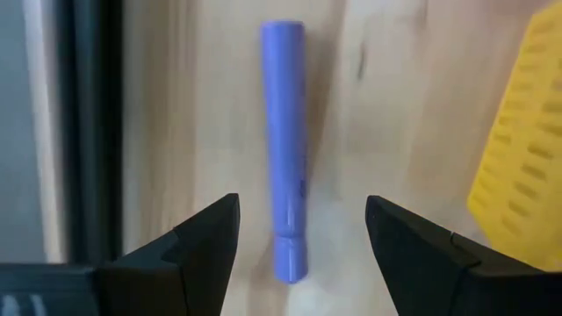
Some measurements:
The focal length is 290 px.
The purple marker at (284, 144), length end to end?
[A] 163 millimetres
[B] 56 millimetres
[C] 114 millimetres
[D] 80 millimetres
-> [C]
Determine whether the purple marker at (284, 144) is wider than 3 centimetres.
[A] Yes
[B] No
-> [B]
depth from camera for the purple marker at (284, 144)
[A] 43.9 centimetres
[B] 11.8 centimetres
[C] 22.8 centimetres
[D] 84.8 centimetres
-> [B]
